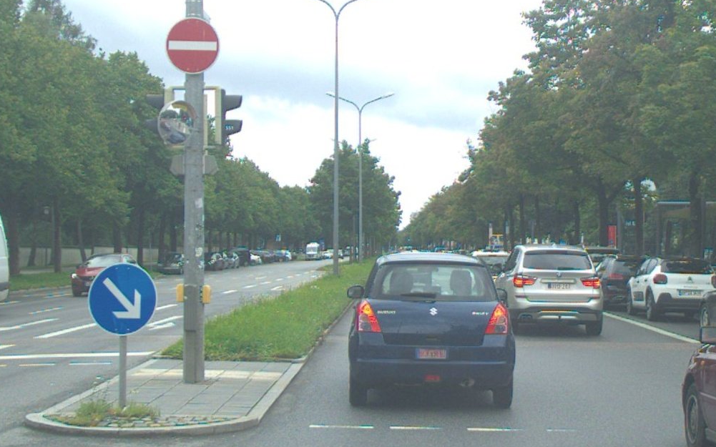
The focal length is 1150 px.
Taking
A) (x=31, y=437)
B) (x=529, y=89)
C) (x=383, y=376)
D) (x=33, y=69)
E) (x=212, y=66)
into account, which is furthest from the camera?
(x=33, y=69)

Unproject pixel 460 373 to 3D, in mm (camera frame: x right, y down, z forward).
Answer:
(951, 1337, 10712)

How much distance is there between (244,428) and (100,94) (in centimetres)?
5946

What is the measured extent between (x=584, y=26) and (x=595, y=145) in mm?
10869

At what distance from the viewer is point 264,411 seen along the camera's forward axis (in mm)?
10855

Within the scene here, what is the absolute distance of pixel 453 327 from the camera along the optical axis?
10780 mm

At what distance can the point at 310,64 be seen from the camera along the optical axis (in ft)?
42.2

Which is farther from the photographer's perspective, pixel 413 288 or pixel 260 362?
pixel 260 362

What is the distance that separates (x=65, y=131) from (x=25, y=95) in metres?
3.51

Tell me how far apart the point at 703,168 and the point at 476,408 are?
19.0 metres

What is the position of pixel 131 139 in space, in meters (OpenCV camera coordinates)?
(-14.76, -5.27, 76.98)

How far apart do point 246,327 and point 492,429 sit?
24.2ft

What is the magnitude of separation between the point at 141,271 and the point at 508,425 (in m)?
3.54

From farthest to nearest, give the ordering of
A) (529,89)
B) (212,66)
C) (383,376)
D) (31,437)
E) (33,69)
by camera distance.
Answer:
1. (33,69)
2. (529,89)
3. (212,66)
4. (383,376)
5. (31,437)

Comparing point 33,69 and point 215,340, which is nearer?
point 215,340

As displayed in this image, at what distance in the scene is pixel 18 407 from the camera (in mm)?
11439

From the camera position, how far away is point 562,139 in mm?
45402

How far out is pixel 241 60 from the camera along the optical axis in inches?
505

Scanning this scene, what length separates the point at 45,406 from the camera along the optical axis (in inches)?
453

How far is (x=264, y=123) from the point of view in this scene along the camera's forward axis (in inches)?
505

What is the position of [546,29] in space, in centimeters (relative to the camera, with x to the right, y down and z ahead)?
(797, -783, 4859)

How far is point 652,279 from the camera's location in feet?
87.1

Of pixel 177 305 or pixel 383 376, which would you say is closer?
pixel 177 305
